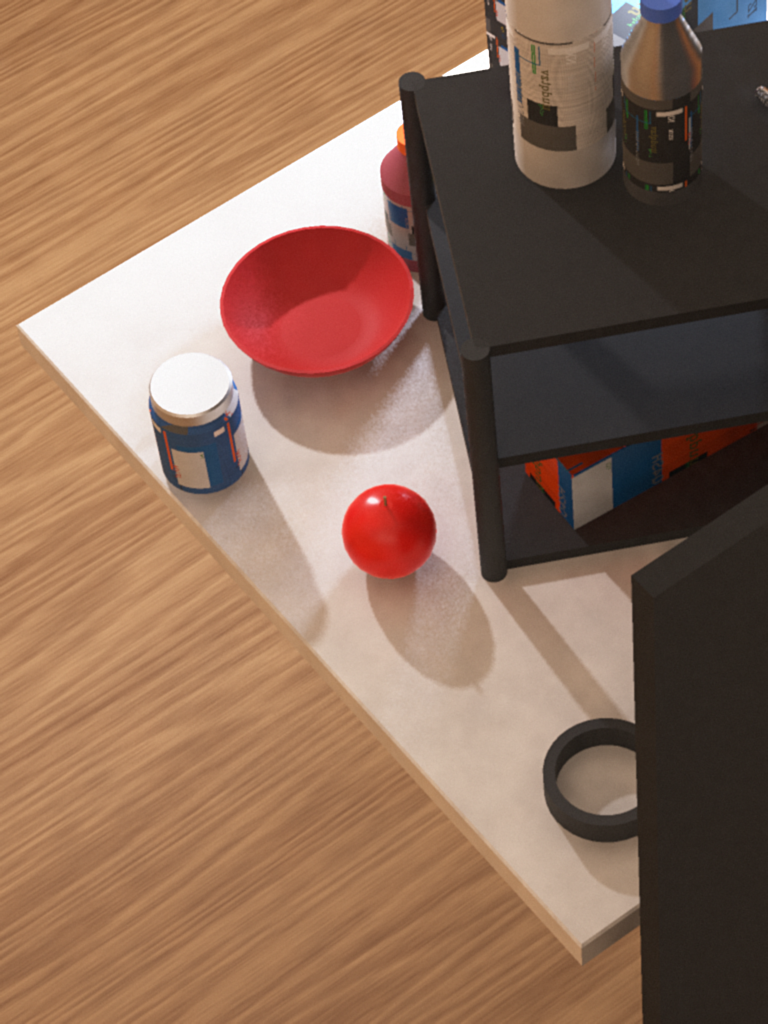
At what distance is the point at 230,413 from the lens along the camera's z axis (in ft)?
7.952

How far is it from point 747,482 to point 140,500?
1213mm

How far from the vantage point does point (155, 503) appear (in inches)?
137.82

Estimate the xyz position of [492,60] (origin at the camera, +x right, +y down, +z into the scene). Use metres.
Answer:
(0.095, -0.393, 2.671)

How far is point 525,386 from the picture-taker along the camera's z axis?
2.342 meters

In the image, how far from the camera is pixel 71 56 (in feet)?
12.963

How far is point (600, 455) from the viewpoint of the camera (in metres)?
2.373

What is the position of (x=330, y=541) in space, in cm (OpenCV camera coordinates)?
(-4.3, 2.4, 244.5)

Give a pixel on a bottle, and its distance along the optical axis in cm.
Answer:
(661,106), 218.3 cm

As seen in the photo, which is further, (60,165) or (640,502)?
(60,165)

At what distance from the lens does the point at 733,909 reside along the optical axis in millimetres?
2064

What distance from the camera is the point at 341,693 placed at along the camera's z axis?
2378mm

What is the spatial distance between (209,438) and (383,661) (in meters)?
0.227

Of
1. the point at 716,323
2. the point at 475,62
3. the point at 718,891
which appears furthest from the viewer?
the point at 475,62

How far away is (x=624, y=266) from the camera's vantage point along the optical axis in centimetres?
223.4

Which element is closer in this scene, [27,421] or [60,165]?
[27,421]

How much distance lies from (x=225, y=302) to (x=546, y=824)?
0.556 m

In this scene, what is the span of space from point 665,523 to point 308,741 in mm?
955
